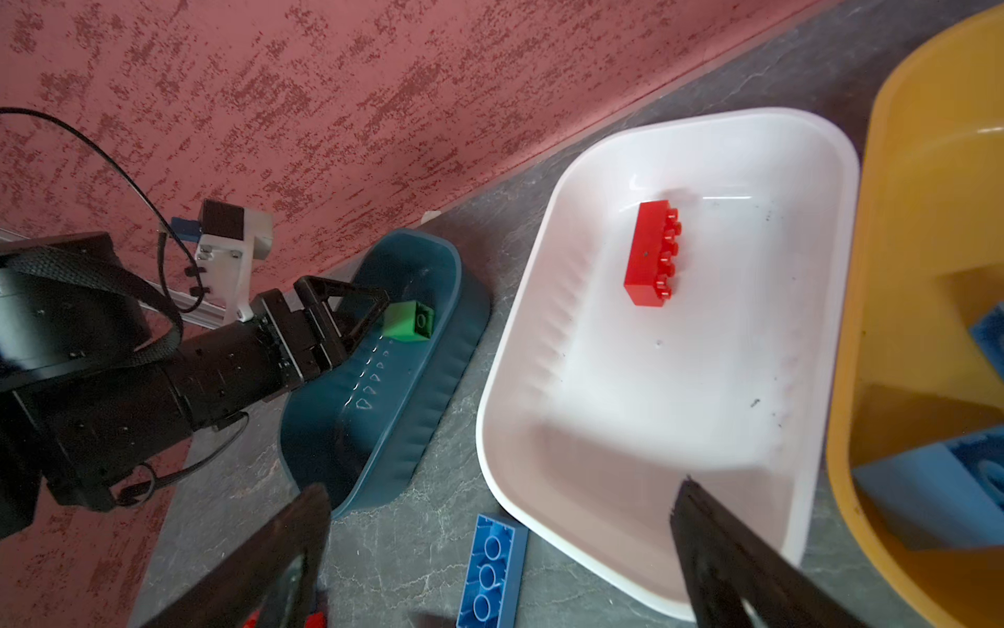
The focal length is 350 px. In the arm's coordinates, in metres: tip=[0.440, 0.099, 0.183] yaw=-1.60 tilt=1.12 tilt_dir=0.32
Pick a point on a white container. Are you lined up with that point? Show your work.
White container: at (706, 435)
Where the gripper would land, going straight down: (650, 518)
Gap right in the image ≈ 0.041 m
Gap up in the image ≈ 0.039 m
Image right, in the arm's axes = (cos(yaw), sin(yaw)) = (cos(-1.60), sin(-1.60)) = (-0.029, -1.000)
Image up, in the arm's axes = (-sin(yaw), cos(yaw)) = (1.000, -0.029)
Move = gap right · image right + gap up · image up = 0.041 · (-0.029, -1.000) + 0.039 · (1.000, -0.029) = (0.038, -0.042) m
New position = tip + move = (0.440, 0.099) + (0.038, -0.042) = (0.478, 0.057) m
Distance to move = √(0.038² + (-0.042)²) = 0.057 m
Lined up (within 0.02 m)? 0.057 ≥ 0.02, so no
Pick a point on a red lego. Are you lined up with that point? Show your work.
Red lego: at (650, 256)
Where the gripper would land, going straight down: (650, 518)
Gap right in the image ≈ 0.041 m
Gap up in the image ≈ 0.142 m
Image right, in the arm's axes = (cos(yaw), sin(yaw)) = (cos(-1.60), sin(-1.60)) = (-0.029, -1.000)
Image up, in the arm's axes = (-sin(yaw), cos(yaw)) = (1.000, -0.029)
Move = gap right · image right + gap up · image up = 0.041 · (-0.029, -1.000) + 0.142 · (1.000, -0.029) = (0.141, -0.045) m
New position = tip + move = (0.440, 0.099) + (0.141, -0.045) = (0.581, 0.054) m
Distance to move = √(0.141² + (-0.045)²) = 0.148 m
Lined up (within 0.02 m)? 0.148 ≥ 0.02, so no
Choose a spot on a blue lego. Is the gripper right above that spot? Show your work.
Blue lego: at (491, 570)
Where the gripper would land, going straight down: (650, 518)
Gap right in the image ≈ -0.107 m
Gap up in the image ≈ -0.027 m
Image right, in the arm's axes = (cos(yaw), sin(yaw)) = (cos(-1.60), sin(-1.60)) = (-0.029, -1.000)
Image up, in the arm's axes = (-sin(yaw), cos(yaw)) = (1.000, -0.029)
Move = gap right · image right + gap up · image up = -0.107 · (-0.029, -1.000) + (-0.027) · (1.000, -0.029) = (-0.024, 0.108) m
New position = tip + move = (0.440, 0.099) + (-0.024, 0.108) = (0.416, 0.207) m
Distance to move = √((-0.024)² + 0.108²) = 0.111 m
Lined up (within 0.02 m)? 0.111 ≥ 0.02, so no
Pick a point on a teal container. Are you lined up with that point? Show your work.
Teal container: at (434, 380)
Where the gripper would land, going straight down: (650, 518)
Gap right in the image ≈ -0.143 m
Gap up in the image ≈ 0.097 m
Image right, in the arm's axes = (cos(yaw), sin(yaw)) = (cos(-1.60), sin(-1.60)) = (-0.029, -1.000)
Image up, in the arm's axes = (-sin(yaw), cos(yaw)) = (1.000, -0.029)
Move = gap right · image right + gap up · image up = -0.143 · (-0.029, -1.000) + 0.097 · (1.000, -0.029) = (0.101, 0.140) m
New position = tip + move = (0.440, 0.099) + (0.101, 0.140) = (0.541, 0.239) m
Distance to move = √(0.101² + 0.140²) = 0.173 m
Lined up (within 0.02 m)? 0.173 ≥ 0.02, so no
